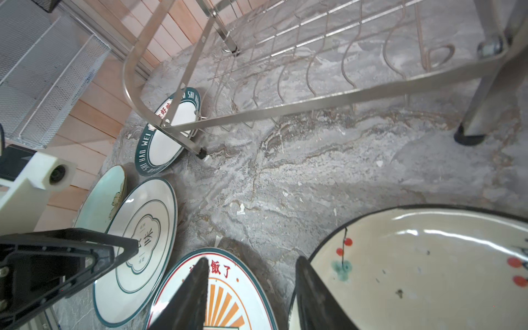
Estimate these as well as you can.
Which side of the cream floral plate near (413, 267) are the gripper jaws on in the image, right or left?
left

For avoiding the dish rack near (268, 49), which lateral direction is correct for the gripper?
left

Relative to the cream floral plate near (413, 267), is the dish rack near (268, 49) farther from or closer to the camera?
farther

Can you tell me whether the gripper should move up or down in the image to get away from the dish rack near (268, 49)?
down

